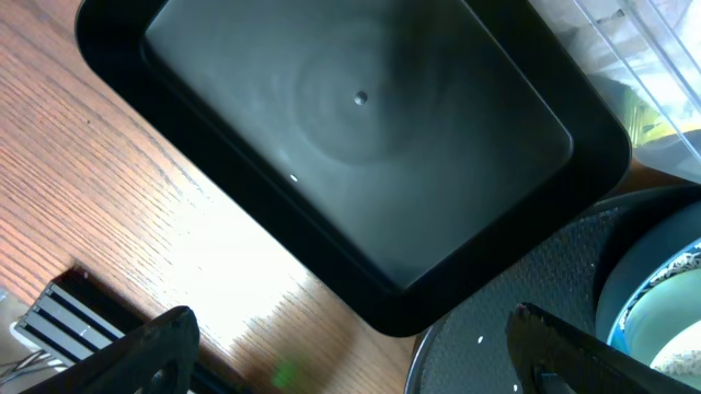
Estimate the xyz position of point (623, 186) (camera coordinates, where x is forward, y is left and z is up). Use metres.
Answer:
(0.241, -0.185, 0.008)

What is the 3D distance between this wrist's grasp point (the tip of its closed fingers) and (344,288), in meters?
0.15

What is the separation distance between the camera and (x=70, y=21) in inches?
8.86

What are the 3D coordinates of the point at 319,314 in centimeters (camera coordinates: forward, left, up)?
(27.9, 2.7, -9.1)

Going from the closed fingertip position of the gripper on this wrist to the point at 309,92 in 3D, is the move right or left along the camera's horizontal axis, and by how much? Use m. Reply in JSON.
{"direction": "left", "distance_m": 0.028}

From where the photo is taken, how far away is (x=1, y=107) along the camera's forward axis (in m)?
0.24

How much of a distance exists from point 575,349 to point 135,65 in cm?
26.8

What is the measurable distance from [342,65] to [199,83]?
0.09 meters

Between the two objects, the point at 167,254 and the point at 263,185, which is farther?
the point at 167,254

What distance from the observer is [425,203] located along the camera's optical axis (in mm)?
249

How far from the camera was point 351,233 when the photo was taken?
258 millimetres

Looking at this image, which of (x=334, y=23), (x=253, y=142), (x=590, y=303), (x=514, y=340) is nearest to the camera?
(x=514, y=340)

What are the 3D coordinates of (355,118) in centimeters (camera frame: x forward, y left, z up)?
(23.5, -0.1, 5.2)

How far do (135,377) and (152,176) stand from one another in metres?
0.21

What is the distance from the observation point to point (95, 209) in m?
0.26

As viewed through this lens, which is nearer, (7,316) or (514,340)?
(514,340)

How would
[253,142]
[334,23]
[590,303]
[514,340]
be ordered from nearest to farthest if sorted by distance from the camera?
[514,340], [334,23], [253,142], [590,303]

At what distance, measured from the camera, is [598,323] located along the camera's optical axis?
0.25 m

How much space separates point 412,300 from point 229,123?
178mm

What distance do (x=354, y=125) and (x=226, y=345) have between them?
0.21m

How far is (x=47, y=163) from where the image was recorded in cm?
25.2

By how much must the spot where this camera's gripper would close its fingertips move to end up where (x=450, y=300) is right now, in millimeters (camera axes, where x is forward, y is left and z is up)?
(139, -65, -34)

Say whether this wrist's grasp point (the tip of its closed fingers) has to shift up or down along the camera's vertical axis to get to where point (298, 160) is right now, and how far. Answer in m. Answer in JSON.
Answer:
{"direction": "up", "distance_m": 0.059}

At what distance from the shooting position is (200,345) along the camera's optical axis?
11.45 inches

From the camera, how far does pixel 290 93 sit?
232mm

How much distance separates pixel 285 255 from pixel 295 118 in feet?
0.33
